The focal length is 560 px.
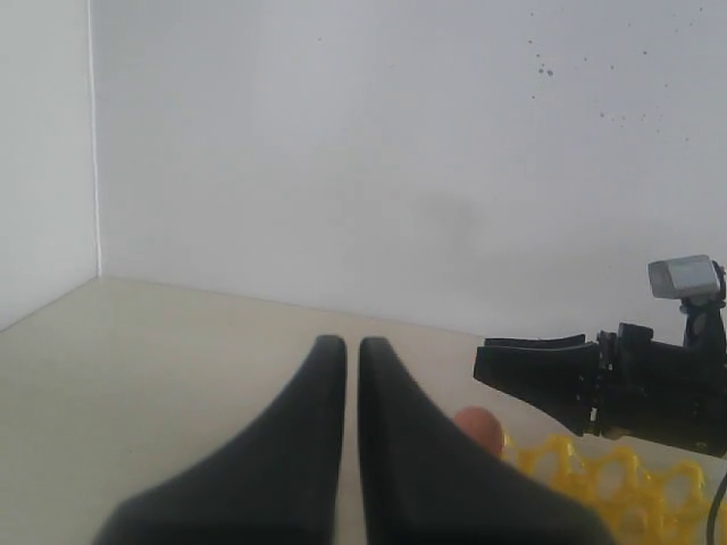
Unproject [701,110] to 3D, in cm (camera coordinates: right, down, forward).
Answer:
(35.5, -14.3, 59.1)

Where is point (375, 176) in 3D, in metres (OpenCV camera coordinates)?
(0.016, -0.083, 0.654)

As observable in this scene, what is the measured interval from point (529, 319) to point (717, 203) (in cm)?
23.9

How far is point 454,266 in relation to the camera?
67.8cm

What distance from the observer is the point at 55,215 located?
0.636 metres

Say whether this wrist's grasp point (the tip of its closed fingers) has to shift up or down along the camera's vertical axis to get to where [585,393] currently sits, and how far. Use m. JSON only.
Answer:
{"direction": "down", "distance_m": 0.054}

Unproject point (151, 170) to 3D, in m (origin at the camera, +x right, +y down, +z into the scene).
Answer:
(-0.256, -0.093, 0.685)

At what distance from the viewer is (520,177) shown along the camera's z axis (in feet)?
2.082

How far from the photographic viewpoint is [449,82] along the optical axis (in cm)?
61.0

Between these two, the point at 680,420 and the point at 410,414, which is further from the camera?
the point at 680,420

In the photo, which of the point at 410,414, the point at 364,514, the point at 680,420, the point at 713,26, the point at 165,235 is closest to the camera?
the point at 364,514

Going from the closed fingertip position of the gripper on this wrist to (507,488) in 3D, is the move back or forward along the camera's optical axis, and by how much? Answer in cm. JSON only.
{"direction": "back", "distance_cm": 5.9}

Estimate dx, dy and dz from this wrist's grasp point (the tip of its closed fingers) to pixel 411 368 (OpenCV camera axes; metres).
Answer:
(0.052, 0.097, 0.475)

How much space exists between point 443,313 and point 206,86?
1.285 ft

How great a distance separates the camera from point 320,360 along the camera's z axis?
101 millimetres

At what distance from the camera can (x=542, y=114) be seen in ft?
2.001

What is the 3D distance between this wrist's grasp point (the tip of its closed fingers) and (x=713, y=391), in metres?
0.274

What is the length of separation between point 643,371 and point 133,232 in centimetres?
60.4

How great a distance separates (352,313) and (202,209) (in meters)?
0.228

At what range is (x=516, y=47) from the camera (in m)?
0.591

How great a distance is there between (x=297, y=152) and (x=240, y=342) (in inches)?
8.92

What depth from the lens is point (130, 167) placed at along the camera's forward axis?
686 millimetres

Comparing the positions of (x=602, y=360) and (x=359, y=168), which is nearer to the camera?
(x=602, y=360)

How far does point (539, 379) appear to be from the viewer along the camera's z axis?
0.343 metres

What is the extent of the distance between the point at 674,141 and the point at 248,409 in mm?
516

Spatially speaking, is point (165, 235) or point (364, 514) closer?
point (364, 514)

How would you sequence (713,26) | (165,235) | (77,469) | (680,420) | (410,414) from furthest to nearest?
(165,235) → (713,26) → (77,469) → (680,420) → (410,414)
